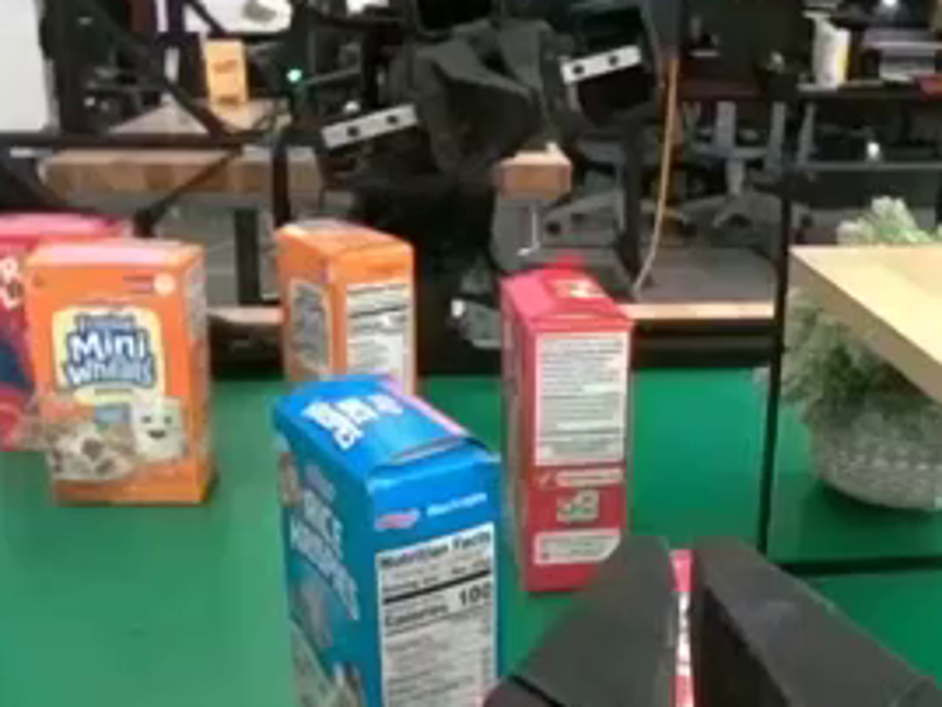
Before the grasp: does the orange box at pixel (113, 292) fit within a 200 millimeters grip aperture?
Yes
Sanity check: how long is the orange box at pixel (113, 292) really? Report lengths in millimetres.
127 millimeters
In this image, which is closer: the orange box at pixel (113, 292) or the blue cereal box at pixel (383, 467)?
The blue cereal box
